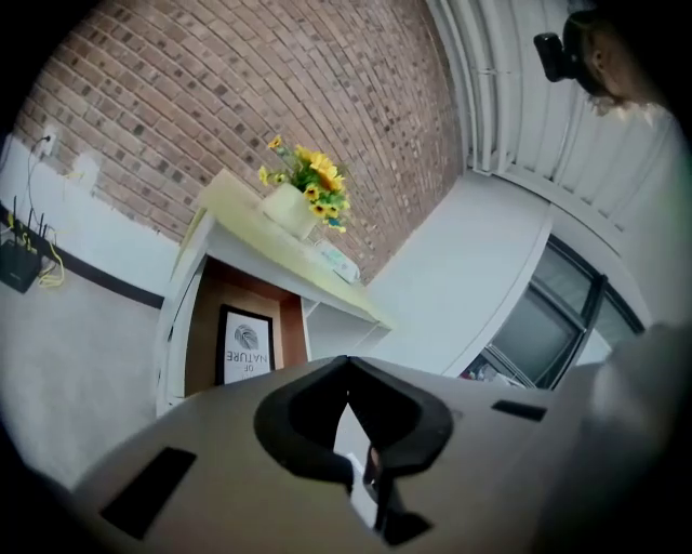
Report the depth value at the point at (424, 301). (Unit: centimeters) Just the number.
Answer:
130.5
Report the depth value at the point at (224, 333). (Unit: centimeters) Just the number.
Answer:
30.4
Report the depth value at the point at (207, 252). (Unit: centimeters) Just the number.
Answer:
21.9
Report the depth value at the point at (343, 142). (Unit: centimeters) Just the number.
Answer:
70.5
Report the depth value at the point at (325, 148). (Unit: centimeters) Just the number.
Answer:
68.6
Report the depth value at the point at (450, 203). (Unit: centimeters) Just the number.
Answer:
150.0
